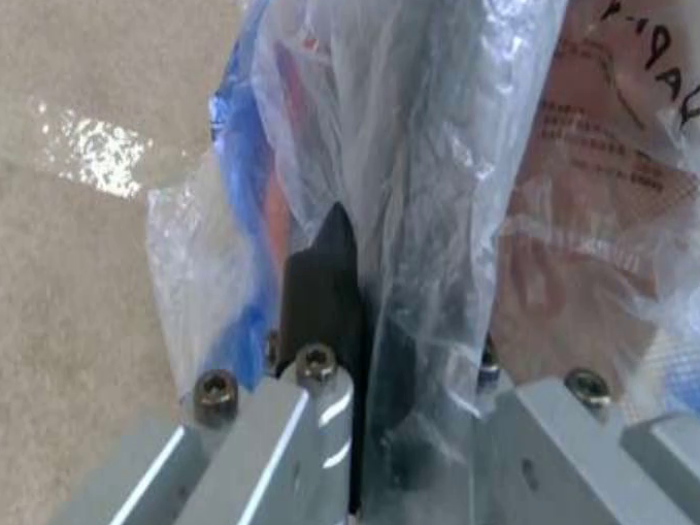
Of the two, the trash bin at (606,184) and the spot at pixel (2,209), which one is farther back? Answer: The spot at pixel (2,209), it's more distant.
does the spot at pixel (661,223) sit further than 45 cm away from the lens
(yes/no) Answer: No
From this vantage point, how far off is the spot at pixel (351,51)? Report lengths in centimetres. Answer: Depth: 11.6 cm.
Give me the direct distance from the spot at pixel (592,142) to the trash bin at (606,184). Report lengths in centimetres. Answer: roughly 1.4 cm
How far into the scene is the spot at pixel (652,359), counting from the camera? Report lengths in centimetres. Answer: 20.6 cm, roughly.
